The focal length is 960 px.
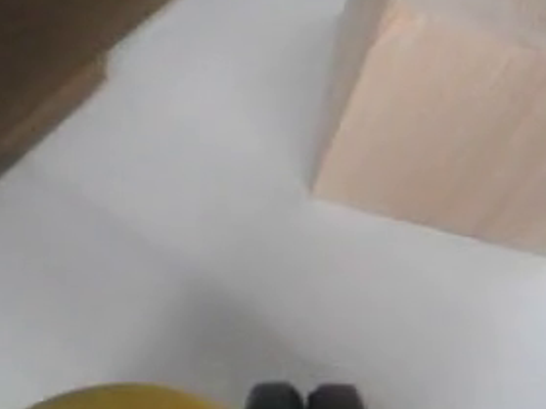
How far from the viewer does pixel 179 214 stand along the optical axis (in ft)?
0.69

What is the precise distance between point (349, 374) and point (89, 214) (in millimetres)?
64

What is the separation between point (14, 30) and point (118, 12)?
25 mm

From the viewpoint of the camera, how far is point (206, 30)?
24.0 centimetres

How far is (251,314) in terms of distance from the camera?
0.20m

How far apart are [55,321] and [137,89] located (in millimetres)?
63

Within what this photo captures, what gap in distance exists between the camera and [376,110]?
190 mm

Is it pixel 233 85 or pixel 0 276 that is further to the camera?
pixel 233 85

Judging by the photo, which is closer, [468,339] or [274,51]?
[468,339]

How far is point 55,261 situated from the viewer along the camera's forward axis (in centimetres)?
19.8

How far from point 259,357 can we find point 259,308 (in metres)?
0.01

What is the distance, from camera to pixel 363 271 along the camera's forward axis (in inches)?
8.30

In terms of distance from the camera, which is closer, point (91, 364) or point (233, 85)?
point (91, 364)

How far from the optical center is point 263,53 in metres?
0.24

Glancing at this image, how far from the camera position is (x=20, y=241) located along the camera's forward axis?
7.83 inches

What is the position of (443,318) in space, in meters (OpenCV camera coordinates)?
(0.037, 0.025, 0.209)

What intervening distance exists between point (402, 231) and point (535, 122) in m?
0.05

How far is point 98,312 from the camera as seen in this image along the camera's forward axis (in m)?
0.19

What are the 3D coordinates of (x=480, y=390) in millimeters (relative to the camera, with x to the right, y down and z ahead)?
(43, 39, 200)

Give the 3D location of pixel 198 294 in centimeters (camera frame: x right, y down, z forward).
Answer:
(-1.5, 1.9, 20.0)

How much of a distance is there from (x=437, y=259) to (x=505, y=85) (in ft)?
0.17
